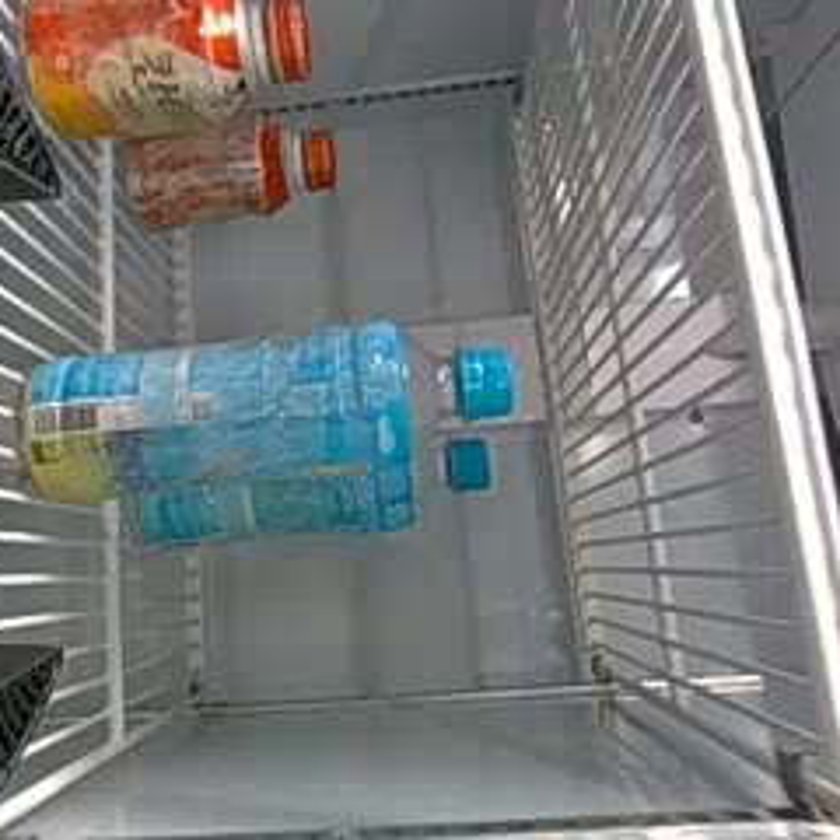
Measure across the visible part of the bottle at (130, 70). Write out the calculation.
Real size: about 12.8 cm
Edge pixels: (29, 70), (309, 70)
Size in the image = 309 - 29 = 280 px
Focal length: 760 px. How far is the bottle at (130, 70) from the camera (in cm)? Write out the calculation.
Distance = focal length * real size / size in the image = 760 * 12.8 / 280 = 34.7 cm
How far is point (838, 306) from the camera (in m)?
0.518
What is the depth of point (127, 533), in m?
0.434
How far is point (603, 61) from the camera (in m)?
0.377
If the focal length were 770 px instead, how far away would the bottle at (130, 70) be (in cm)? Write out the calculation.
Distance = focal length * real size / size in the image = 770 * 12.8 / 280 = 35.2 cm
